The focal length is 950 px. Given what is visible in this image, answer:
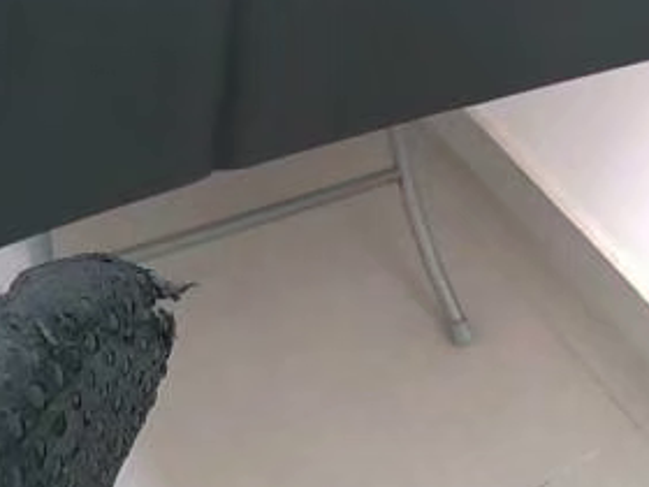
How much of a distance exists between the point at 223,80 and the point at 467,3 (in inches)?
4.22

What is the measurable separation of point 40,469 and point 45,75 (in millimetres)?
256

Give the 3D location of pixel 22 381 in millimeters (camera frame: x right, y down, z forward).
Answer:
(-22, 10, 72)

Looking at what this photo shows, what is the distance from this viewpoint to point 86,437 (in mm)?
81

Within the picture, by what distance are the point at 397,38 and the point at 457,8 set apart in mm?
29

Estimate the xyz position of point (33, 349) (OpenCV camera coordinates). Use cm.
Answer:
(-2.3, 0.8, 7.6)

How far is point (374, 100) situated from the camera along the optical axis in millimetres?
401

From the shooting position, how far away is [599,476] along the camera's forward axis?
3.177ft

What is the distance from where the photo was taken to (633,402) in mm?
1036

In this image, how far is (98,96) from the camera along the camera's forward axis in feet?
1.068

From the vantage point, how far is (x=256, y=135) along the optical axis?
381mm

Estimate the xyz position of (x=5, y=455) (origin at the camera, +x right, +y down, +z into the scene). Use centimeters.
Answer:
(-2.2, 1.5, 6.7)

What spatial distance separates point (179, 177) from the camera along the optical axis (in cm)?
37.7

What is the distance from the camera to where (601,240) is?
3.539ft

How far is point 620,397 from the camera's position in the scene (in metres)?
1.037
